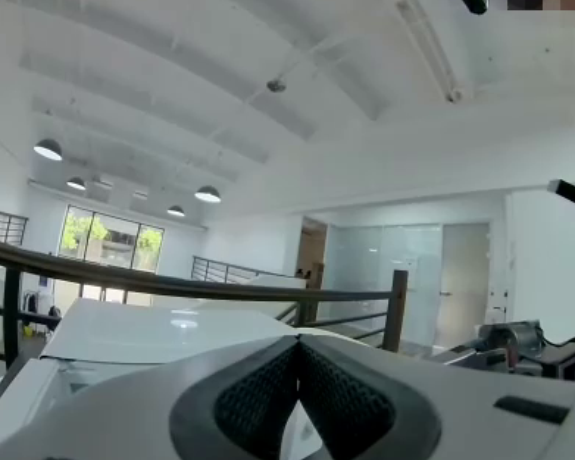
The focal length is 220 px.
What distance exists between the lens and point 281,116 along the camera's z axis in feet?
11.916

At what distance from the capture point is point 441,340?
11.201 feet

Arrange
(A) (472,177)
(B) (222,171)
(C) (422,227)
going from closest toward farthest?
(A) (472,177) → (C) (422,227) → (B) (222,171)

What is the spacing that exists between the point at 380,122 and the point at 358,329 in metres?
3.806

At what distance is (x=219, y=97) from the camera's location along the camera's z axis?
343.2 centimetres

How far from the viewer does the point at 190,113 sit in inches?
154.29

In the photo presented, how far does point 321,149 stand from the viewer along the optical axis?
3875 mm

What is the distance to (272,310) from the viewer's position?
3269mm

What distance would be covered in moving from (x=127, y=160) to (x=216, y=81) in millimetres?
4064

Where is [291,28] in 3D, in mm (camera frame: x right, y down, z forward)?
(27, -2278, 1985)

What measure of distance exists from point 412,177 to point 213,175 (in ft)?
15.326

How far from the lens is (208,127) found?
4.198 meters

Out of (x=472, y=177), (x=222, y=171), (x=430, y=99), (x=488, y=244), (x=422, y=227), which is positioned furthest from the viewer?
(x=222, y=171)

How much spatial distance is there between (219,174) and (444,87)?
5020mm

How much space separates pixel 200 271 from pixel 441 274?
5721mm

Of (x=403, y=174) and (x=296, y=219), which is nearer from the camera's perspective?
(x=403, y=174)

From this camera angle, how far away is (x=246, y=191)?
17.455ft

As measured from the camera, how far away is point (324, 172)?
12.185 feet

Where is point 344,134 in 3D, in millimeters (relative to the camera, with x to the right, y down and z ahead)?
(976, -1644, 3551)

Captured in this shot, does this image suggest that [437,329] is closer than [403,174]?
No

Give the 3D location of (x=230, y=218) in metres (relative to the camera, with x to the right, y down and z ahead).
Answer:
(-1.465, -0.297, 5.596)

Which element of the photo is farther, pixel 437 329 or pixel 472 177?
pixel 437 329

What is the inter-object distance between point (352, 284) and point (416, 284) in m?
1.461
